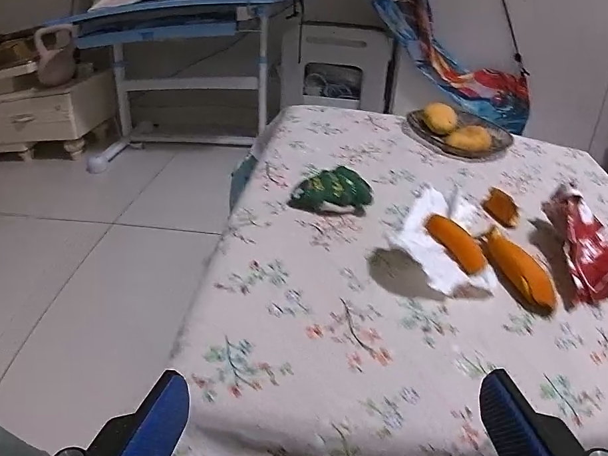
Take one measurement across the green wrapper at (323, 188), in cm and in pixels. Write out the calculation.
Actual span ≈ 6.9 cm
Opposite edges: (293, 190), (371, 187)
Apparent span = √((371 - 293)² + (190 - 187)²) = 78 px
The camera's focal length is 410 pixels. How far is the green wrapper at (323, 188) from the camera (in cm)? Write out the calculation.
Distance = focal length × actual span / apparent span = 410 × 6.9 / 78 = 36.3 cm
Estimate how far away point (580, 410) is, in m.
0.21
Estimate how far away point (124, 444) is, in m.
0.07
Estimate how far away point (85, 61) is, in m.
1.34
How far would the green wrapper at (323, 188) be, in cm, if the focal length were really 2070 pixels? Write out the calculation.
Distance = focal length × actual span / apparent span = 2070 × 6.9 / 78 = 183.1 cm
